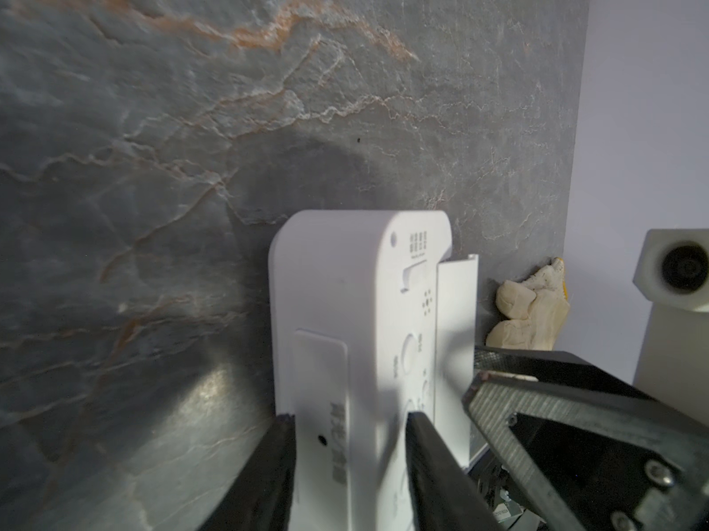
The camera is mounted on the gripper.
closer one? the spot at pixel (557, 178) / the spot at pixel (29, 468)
spot at pixel (29, 468)
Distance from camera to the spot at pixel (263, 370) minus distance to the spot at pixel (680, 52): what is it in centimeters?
-36.6
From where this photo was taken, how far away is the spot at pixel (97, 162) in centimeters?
8.0
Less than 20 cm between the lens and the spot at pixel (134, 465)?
Yes
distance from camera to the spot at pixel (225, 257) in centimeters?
10.8
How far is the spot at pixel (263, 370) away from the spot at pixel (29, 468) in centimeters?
6.9
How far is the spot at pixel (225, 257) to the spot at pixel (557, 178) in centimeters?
52.0
